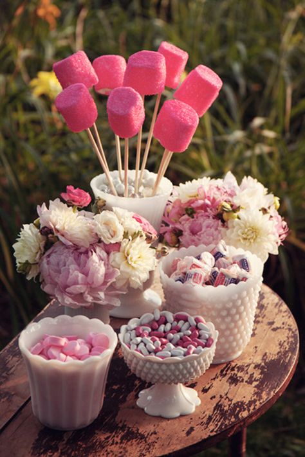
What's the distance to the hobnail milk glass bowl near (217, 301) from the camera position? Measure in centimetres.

127.1 centimetres

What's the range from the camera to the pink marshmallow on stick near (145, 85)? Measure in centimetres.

133.0 centimetres

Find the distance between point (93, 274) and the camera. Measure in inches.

49.0 inches

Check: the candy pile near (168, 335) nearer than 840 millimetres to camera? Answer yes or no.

no

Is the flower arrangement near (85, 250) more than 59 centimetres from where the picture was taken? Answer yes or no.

yes

